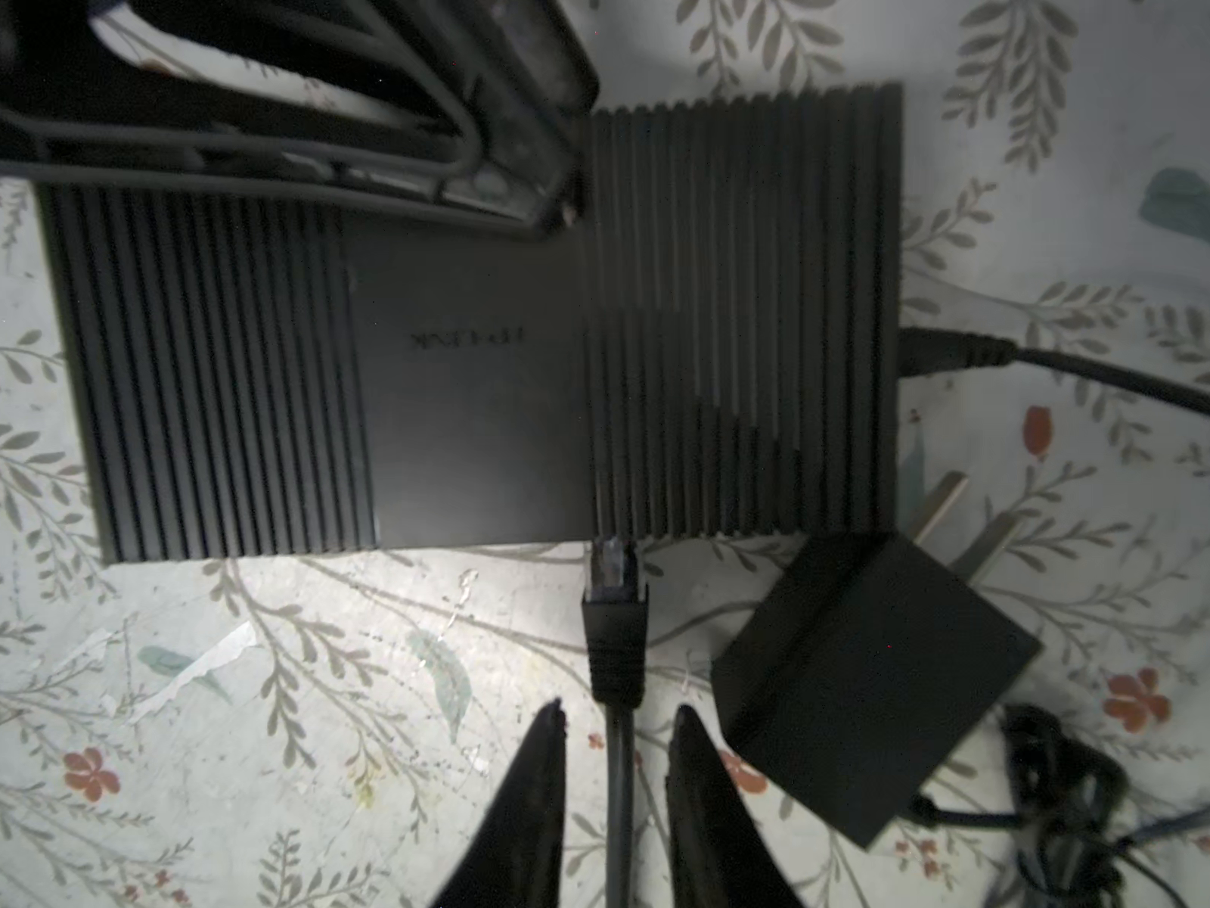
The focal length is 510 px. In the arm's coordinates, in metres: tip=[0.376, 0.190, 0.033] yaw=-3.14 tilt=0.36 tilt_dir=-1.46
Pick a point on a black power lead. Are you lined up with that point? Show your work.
Black power lead: at (1069, 783)
Where the gripper would land: (613, 704)
Offset right in the image: about 0.094 m
Offset up in the image: about -0.016 m
Image right, in the arm's axes = (cos(yaw), sin(yaw)) = (cos(-3.14), sin(-3.14)) = (-1.000, -0.002)
Image up, in the arm's axes = (-sin(yaw), cos(yaw)) = (0.002, -1.000)
Move = offset right * image right + offset up * image up = 0.094 * (-1.000, -0.002) + (-0.016) * (0.002, -1.000) = (-0.094, 0.016) m
Target = tip + move = (0.376, 0.190) + (-0.094, 0.016) = (0.282, 0.206) m
Distance to move = sqrt((-0.094)^2 + 0.016^2) = 0.095 m
Lined up (within 0.02 m)? 0.095 >= 0.02, so no
